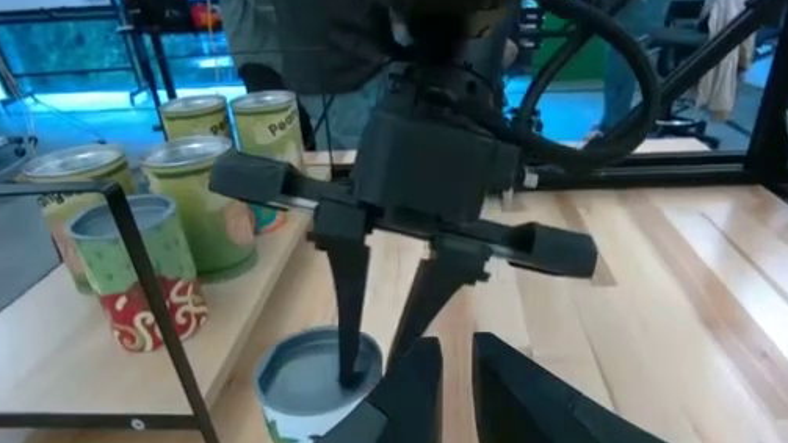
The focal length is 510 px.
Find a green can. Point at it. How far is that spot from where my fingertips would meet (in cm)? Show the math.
Where the fingertips would meet: pixel (453, 356), depth ≈ 11.0 cm
Green can: pixel (193, 115), depth ≈ 47.0 cm
Forward = object depth − fingertip depth = 47.0 − 11.0 = 36.0 cm
Right of the fingertips ≈ -20.8 cm
Down from the fingertips ≈ -16.1 cm
Straight-line distance = √(forward² + right² + down²) = √(36.0² + (-20.8)² + (-16.1)²) = 44.6 cm
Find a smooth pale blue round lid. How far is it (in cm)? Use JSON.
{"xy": [93, 224], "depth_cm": 30.6}
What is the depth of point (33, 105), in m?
3.623
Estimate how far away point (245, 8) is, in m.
1.793
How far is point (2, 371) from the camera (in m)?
0.319
